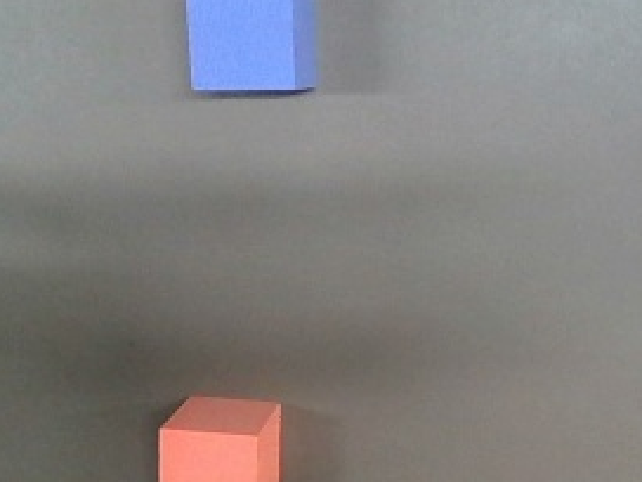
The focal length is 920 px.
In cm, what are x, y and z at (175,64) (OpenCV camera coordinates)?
(-8.8, -11.0, 59.9)

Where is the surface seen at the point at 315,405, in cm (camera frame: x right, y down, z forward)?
(-0.2, 11.1, 62.7)

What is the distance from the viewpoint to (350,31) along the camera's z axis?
572 mm

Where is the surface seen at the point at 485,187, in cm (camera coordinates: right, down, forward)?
(10.5, -3.4, 57.4)

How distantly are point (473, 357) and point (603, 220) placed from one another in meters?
0.124

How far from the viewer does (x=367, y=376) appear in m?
0.615

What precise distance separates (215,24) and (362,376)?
0.244m

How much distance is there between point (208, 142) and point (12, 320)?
18.5cm

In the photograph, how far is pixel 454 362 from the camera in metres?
0.601

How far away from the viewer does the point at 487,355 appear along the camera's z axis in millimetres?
596

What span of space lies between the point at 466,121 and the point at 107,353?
0.288 metres

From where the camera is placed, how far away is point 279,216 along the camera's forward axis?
0.605 m

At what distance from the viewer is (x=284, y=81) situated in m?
0.526

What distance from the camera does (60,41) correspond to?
0.611 metres

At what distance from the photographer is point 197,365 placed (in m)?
0.637

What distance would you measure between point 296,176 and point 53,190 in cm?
16.0

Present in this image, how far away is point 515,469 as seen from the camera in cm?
60.7

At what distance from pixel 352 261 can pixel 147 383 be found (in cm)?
16.7
